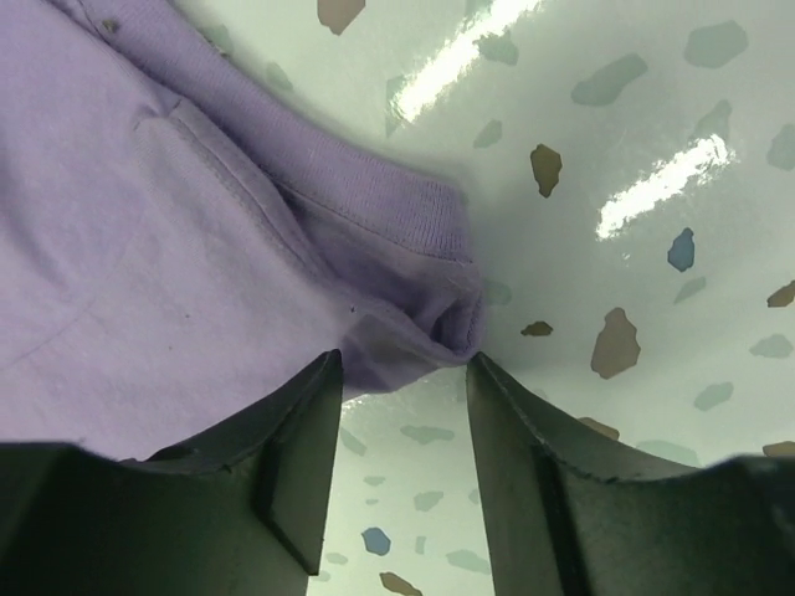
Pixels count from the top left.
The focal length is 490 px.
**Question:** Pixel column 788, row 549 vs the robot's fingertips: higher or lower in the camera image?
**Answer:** lower

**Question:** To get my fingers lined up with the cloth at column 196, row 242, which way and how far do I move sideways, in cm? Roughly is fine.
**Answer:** left: 6cm

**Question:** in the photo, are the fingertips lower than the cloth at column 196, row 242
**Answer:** yes

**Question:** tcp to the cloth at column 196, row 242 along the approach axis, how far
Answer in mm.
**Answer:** about 26mm

